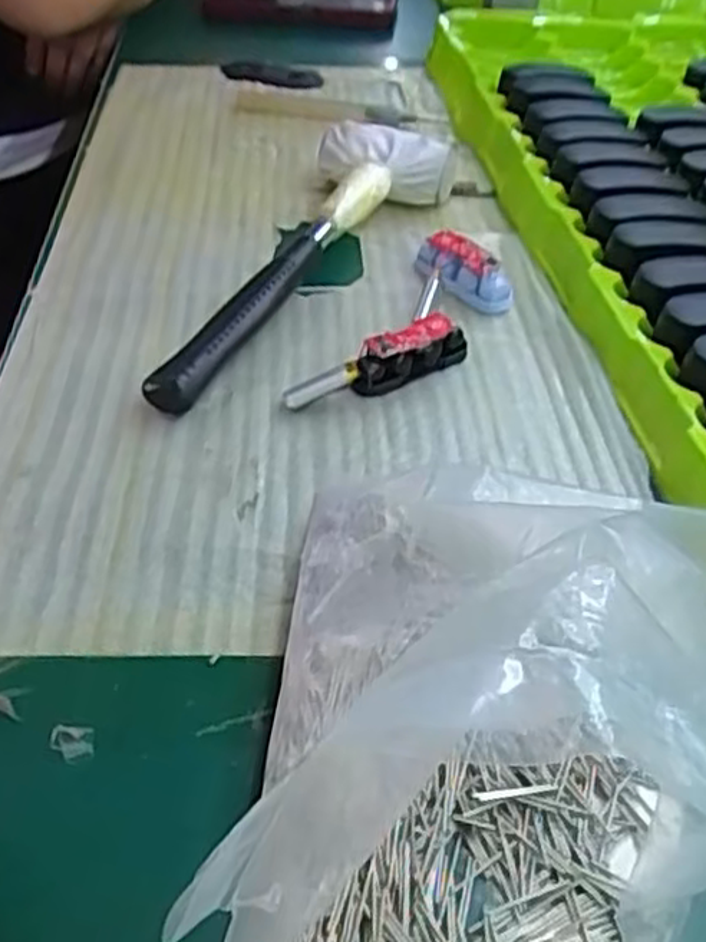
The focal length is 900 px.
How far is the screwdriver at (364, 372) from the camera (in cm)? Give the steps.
Edge pixels: (282, 406), (461, 329)
Actual size across the view ≈ 8.6 cm
Size in the image = √((461 − 282)² + (406 − 329)²) = 195 px
Depth = focal length × actual size / size in the image = 900 × 8.6 / 195 = 39.7 cm
